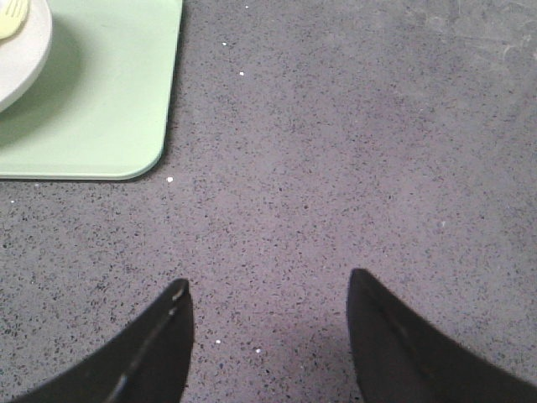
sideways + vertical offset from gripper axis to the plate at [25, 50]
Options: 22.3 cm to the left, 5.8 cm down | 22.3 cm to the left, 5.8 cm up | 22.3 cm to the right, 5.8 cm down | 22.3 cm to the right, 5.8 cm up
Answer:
22.3 cm to the left, 5.8 cm up
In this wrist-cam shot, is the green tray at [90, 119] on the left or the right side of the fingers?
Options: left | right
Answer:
left
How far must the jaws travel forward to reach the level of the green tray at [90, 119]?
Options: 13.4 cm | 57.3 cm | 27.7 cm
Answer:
27.7 cm
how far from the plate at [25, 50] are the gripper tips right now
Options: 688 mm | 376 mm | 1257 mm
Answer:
376 mm
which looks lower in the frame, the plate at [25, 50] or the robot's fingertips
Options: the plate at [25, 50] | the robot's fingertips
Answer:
the robot's fingertips
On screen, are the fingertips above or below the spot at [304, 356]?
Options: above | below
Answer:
above
